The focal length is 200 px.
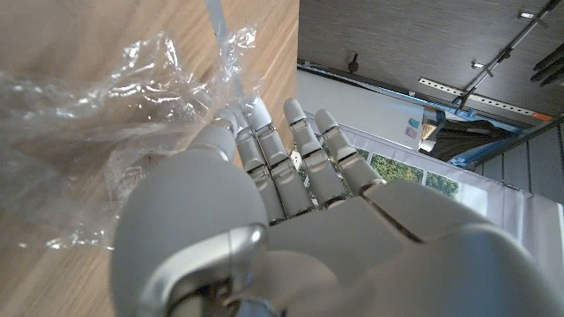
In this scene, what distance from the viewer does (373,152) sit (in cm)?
78.2

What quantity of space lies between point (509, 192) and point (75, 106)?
3.579 feet

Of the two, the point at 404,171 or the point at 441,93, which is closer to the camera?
the point at 404,171

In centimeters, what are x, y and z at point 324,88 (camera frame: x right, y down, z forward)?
(44.1, -64.8, 184.0)

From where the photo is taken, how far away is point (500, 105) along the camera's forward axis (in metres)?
1.439

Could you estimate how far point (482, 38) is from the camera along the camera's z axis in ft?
3.877

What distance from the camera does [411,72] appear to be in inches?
59.85

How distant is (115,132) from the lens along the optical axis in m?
0.129

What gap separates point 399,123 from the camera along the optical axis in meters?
1.654

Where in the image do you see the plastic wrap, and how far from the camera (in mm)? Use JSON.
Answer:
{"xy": [97, 114], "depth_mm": 116}

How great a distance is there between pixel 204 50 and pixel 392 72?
1821mm

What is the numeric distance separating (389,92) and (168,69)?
77.58 inches

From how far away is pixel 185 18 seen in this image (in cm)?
14.9

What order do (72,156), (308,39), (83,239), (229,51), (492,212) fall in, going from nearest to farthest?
(72,156) → (83,239) → (229,51) → (492,212) → (308,39)

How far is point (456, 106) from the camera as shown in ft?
5.201

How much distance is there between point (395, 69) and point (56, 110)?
1.909m

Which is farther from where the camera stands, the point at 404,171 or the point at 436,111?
the point at 436,111

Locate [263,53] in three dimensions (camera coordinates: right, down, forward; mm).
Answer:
(-20, -147, 285)
